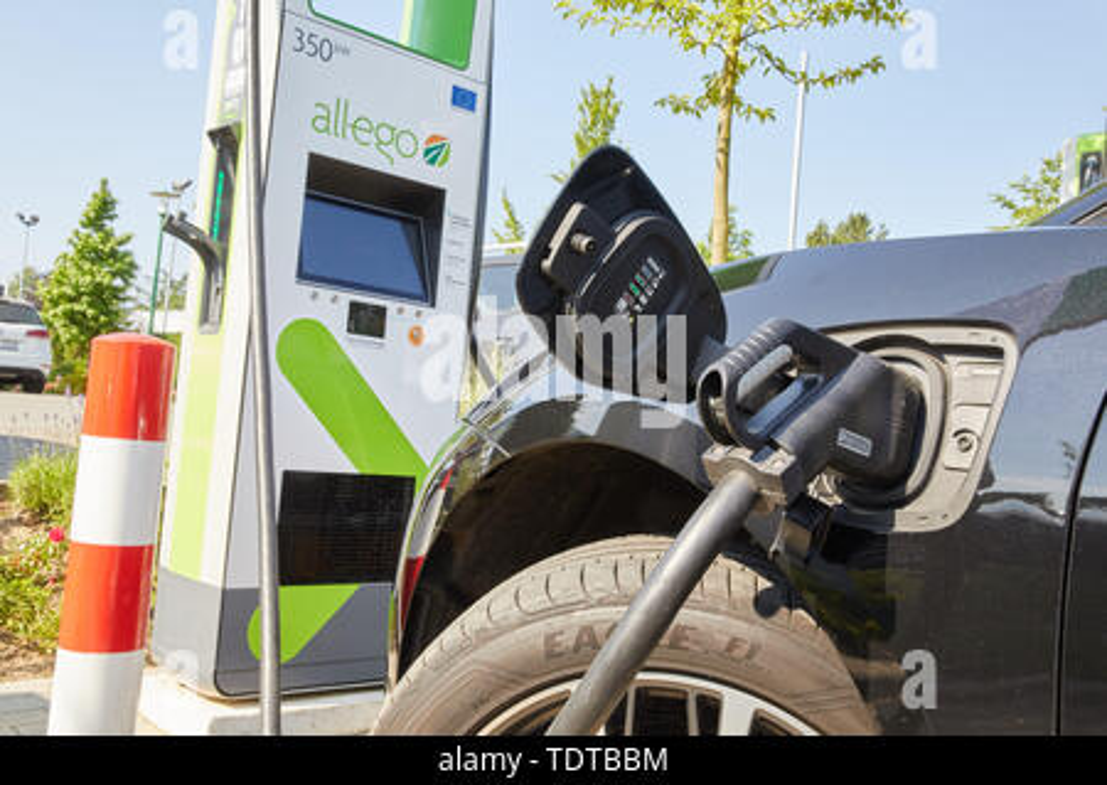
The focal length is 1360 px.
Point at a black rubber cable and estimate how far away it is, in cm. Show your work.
Position in the image: (658, 606)
Edges: (567, 734), (746, 476)
Span in pixels = sqrt((746 - 567)**2 + (734 - 476)**2) = 314 px
Actual span ~ 38.6 cm
Distance = focal length * actual span / span in pixels = 1360 * 38.6 / 314 = 167.2 cm
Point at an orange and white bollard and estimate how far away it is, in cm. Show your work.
Position in the image: (114, 537)
Edges: (89, 734), (134, 335)
Span in pixels = sqrt((134 - 89)**2 + (734 - 335)**2) = 402 px
Actual span ~ 71.1 cm
Distance = focal length * actual span / span in pixels = 1360 * 71.1 / 402 = 240.5 cm
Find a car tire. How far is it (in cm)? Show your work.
Position in the image: (576, 626)
Edges: (404, 675), (827, 641)
Span in pixels = sqrt((827 - 404)**2 + (675 - 641)**2) = 424 px
Actual span ~ 59.7 cm
Distance = focal length * actual span / span in pixels = 1360 * 59.7 / 424 = 191.5 cm
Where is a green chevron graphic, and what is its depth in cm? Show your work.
Position in the image: (353, 439)
Edges: (293, 658), (333, 335)
Span in pixels = sqrt((333 - 293)**2 + (658 - 335)**2) = 325 px
Actual span ~ 93.7 cm
Distance = focal length * actual span / span in pixels = 1360 * 93.7 / 325 = 392.1 cm
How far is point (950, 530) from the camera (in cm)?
178.1
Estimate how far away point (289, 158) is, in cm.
375.8
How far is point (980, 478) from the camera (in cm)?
178.5
